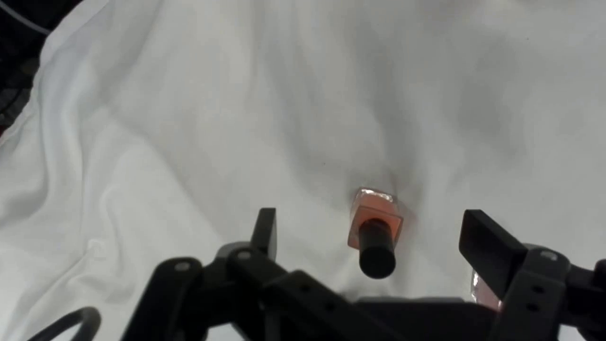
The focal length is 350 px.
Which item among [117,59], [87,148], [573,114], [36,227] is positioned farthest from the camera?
[36,227]

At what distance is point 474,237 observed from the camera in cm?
14.9

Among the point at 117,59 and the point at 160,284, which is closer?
the point at 160,284

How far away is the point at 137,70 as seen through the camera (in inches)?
9.42

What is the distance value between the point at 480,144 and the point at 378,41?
90 mm

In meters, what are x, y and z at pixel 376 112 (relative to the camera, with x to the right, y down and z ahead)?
(0.046, -0.038, 0.222)

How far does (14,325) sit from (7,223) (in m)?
0.098

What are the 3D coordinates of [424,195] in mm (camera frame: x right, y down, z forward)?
(79, 16, 230)

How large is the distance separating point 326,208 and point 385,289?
73mm

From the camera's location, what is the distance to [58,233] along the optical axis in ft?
0.925

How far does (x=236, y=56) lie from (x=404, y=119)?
0.381 feet

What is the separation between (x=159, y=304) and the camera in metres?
0.091

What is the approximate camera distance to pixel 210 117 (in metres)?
0.240

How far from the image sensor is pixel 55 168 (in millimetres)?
269

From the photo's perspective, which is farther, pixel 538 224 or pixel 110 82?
pixel 110 82

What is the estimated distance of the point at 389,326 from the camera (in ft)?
0.277

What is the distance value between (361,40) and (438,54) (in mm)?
46

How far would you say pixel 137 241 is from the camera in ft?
0.894

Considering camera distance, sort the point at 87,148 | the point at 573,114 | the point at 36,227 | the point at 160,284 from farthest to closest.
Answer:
1. the point at 36,227
2. the point at 87,148
3. the point at 573,114
4. the point at 160,284

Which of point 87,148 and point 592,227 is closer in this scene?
point 592,227

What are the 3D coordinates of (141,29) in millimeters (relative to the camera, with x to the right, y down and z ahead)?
(-109, -96, 232)

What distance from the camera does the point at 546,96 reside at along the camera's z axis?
205mm

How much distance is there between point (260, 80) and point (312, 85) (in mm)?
35
